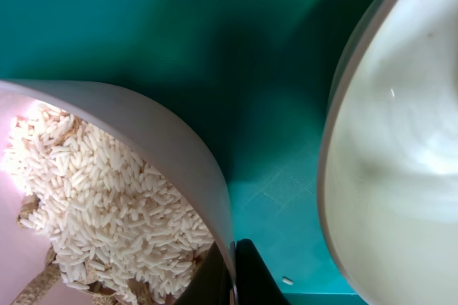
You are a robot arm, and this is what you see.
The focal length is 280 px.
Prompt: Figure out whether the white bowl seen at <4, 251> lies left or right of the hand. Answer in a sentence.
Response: I'm going with left.

